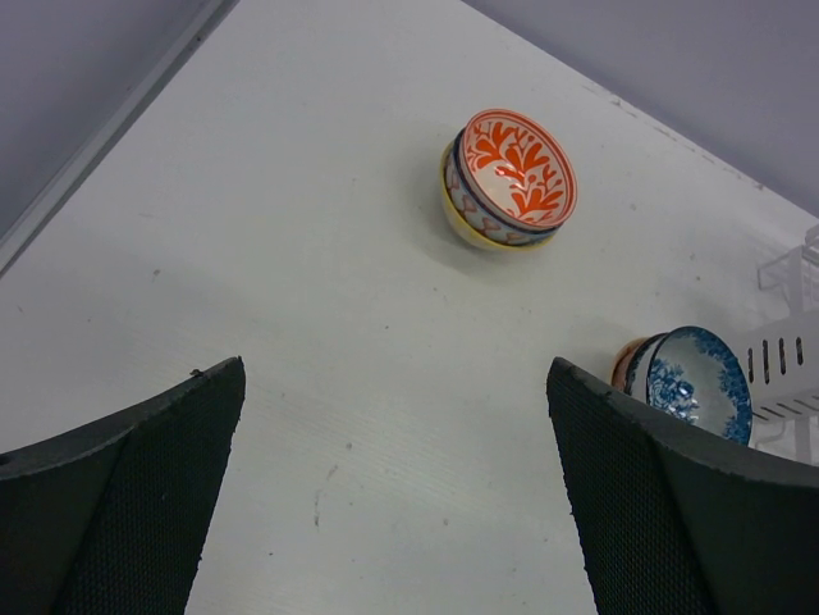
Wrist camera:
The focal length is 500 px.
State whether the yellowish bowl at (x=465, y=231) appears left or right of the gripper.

right

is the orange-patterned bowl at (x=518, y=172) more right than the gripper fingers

yes

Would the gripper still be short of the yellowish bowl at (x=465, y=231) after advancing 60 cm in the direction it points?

no

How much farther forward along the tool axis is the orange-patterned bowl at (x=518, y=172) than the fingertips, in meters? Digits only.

0.324

